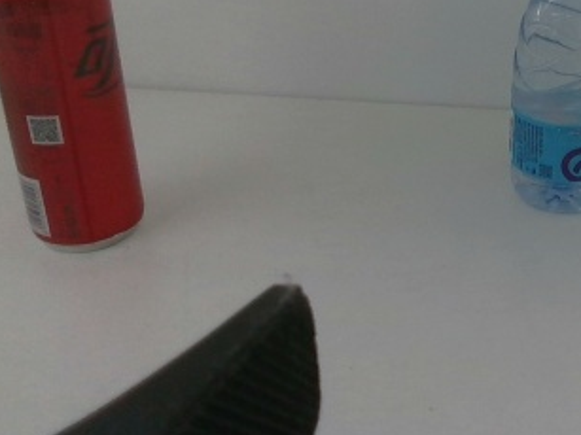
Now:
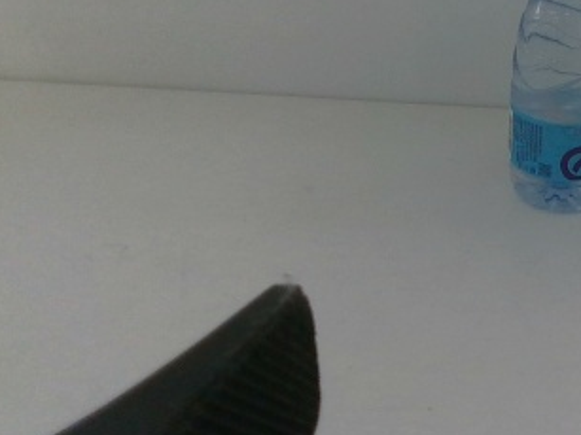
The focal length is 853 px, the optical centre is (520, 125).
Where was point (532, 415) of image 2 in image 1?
[533, 415]
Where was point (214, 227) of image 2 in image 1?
[216, 228]
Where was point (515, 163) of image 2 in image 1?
[516, 164]
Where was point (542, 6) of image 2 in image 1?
[542, 8]
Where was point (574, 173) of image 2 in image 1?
[575, 174]
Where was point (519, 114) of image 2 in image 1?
[520, 115]
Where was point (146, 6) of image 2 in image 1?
[147, 7]
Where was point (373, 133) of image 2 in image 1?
[374, 134]
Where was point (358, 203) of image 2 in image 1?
[359, 204]
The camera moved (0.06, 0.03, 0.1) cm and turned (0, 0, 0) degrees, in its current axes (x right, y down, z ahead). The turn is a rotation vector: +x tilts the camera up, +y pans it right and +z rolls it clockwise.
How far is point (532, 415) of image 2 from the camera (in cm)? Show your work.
Match in image 1: (533, 415)
Lens distortion: small
Without the rotation = (533, 415) rotated by (0, 0, 0) degrees = (533, 415)
Disparity in x = 533 - 532 = 1 px, too small to triangulate
Depth ≈ 36.3 cm
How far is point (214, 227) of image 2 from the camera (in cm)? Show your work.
Match in image 1: (216, 228)
Lens distortion: small
Without the rotation = (216, 228) rotated by (0, 0, 0) degrees = (216, 228)
Disparity in x = 216 - 214 = 2 px, too small to triangulate
Depth ≈ 48.7 cm
